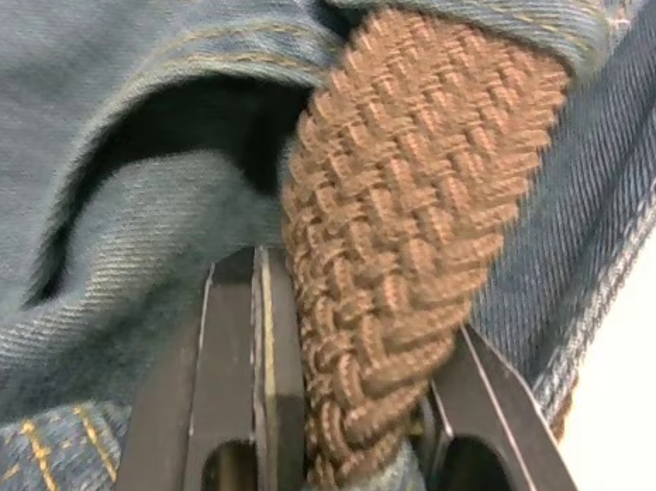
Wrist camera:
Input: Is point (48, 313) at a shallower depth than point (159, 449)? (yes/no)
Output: No
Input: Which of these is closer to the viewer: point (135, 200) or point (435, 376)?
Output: In this photo, of point (135, 200) and point (435, 376), the one closer to the camera is point (435, 376).
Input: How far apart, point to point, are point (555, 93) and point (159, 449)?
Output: The straight-line distance between point (555, 93) and point (159, 449) is 67mm.
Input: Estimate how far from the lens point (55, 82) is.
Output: Along the camera's viewing axis, point (55, 82) is 106mm out.
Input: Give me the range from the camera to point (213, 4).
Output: From where the picture was taken, point (213, 4) is about 95mm away.
